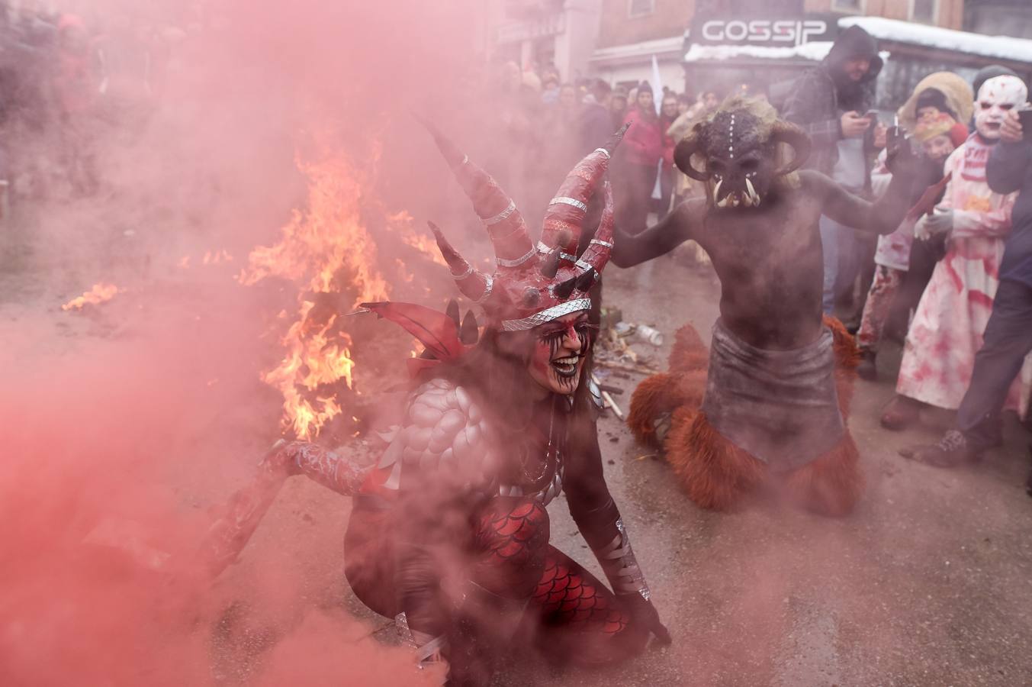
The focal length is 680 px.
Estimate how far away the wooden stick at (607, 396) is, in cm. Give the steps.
Edge pixels: (591, 376), (624, 421)
True size ≈ 36.8 cm
Size in the image = sqrt((624 - 591)^2 + (421 - 376)^2) = 56 px
Distance from the camera = focal length * true size / size in the image = 680 * 36.8 / 56 = 446.9 cm
